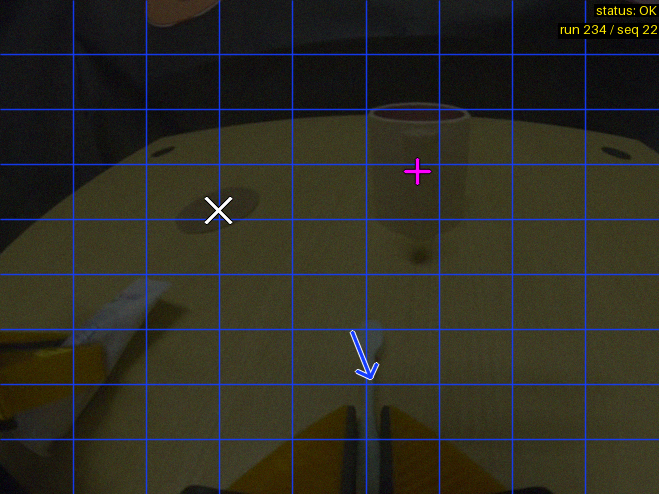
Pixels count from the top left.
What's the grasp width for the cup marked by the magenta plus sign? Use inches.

2.8

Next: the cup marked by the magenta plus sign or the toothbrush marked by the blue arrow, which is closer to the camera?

toothbrush

